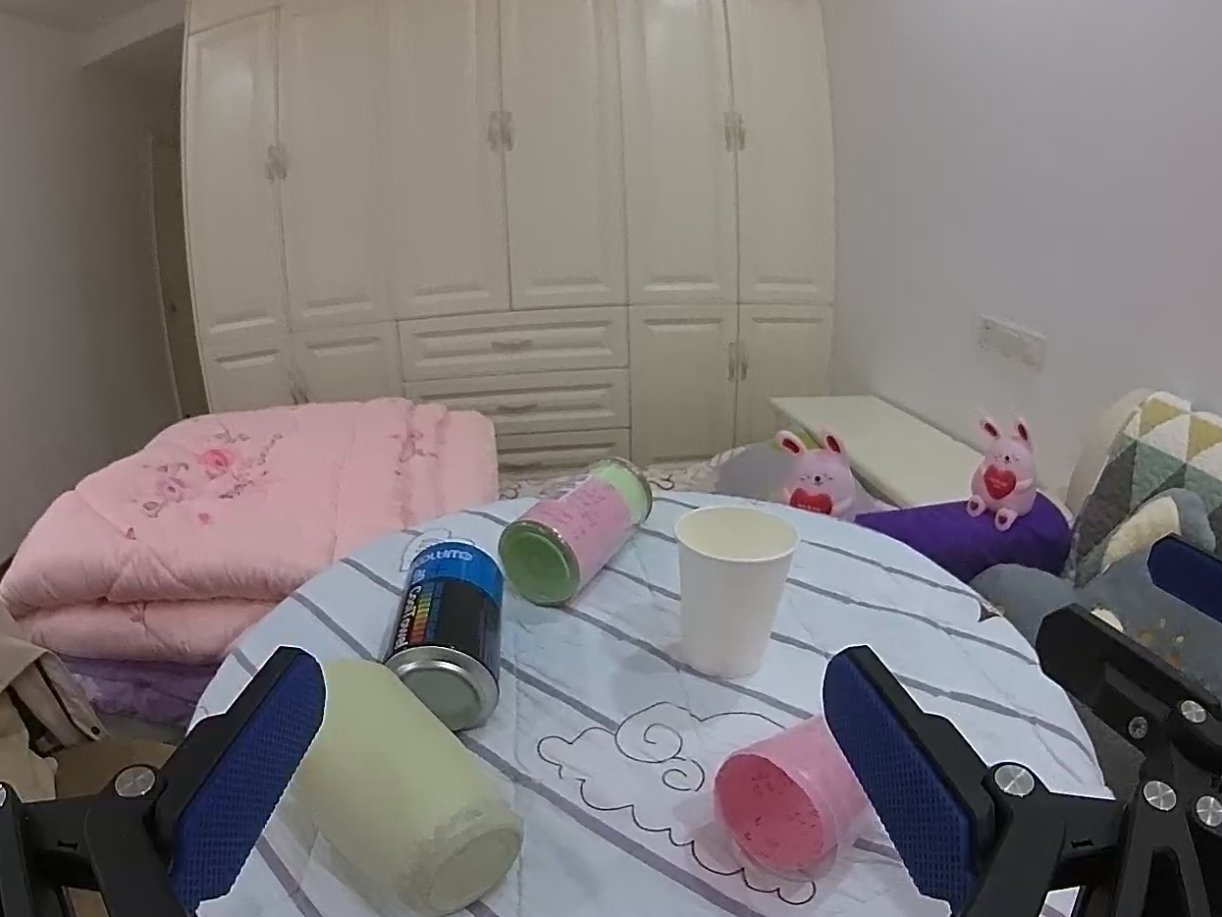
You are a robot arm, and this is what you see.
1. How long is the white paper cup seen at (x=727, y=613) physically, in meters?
about 0.103 metres
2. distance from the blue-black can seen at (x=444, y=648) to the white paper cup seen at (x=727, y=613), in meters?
about 0.154 metres
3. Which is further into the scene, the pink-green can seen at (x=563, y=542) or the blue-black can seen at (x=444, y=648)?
the pink-green can
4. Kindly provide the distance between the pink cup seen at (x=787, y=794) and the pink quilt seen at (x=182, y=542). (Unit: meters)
about 0.936 metres
